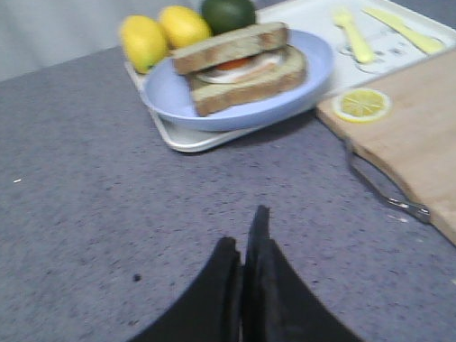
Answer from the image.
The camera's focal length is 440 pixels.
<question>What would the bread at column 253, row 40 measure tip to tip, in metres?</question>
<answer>0.13 m.</answer>
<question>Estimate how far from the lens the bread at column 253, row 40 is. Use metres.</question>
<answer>0.47 m.</answer>
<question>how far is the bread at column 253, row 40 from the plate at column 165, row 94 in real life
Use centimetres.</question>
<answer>13 cm.</answer>
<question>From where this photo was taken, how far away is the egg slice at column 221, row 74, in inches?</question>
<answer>19 in.</answer>
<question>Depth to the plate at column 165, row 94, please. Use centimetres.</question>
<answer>54 cm.</answer>
